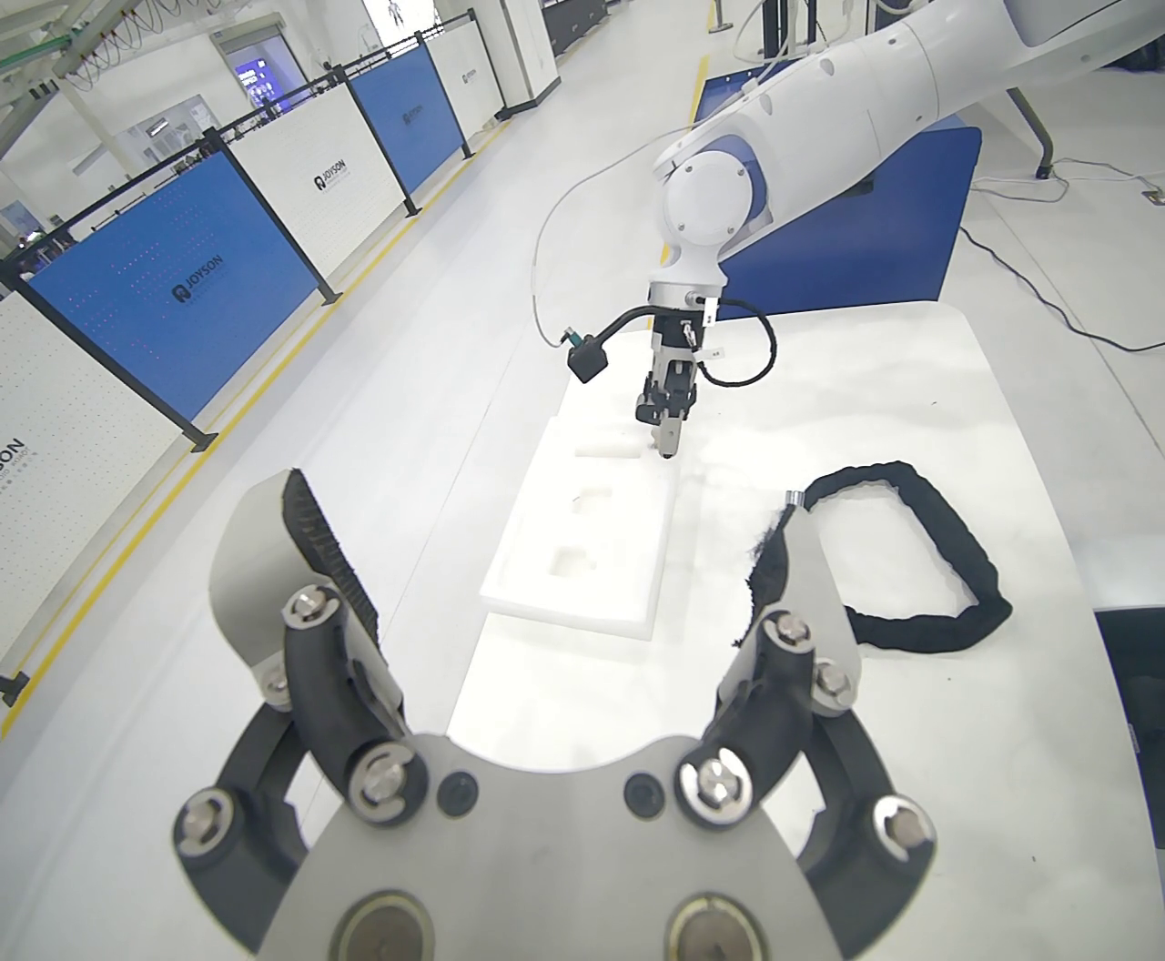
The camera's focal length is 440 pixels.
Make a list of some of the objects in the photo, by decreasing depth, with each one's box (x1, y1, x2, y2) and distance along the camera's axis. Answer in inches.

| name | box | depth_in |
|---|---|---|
| white partition panel | [426, 21, 504, 137] | 172.5 |
| blue partition panel | [352, 47, 462, 192] | 149.9 |
| white partition panel | [231, 86, 404, 276] | 123.2 |
| blue partition panel | [30, 155, 316, 420] | 92.9 |
| blue partition panel | [697, 71, 981, 314] | 25.3 |
| white foam tray | [481, 417, 678, 640] | 20.8 |
| black fabric loop | [804, 461, 1013, 653] | 14.8 |

